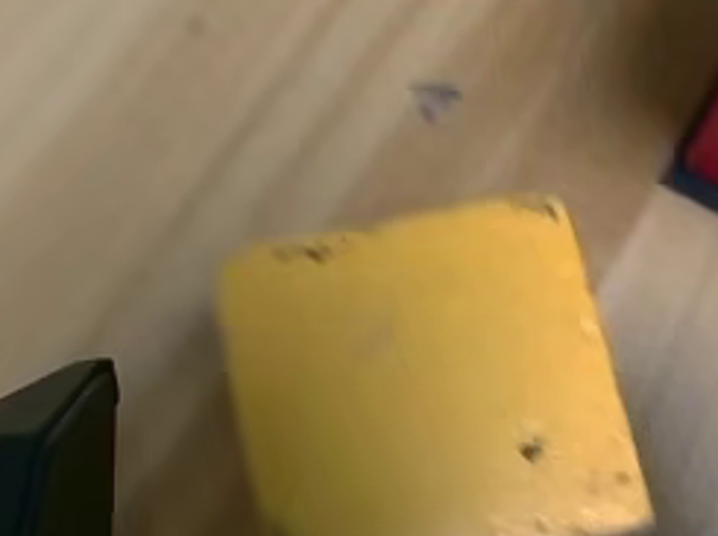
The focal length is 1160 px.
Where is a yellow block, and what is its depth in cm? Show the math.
Location: (420, 361)
Edges: (240, 430), (608, 356)
Span in pixels = sqrt((608 - 240)**2 + (430 - 356)**2) = 375 px
True span ~ 4.1 cm
Distance from the camera = focal length * true span / span in pixels = 1160 * 4.1 / 375 = 12.7 cm
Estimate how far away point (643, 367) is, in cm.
16.2
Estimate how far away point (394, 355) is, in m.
0.13
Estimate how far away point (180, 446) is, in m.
0.16
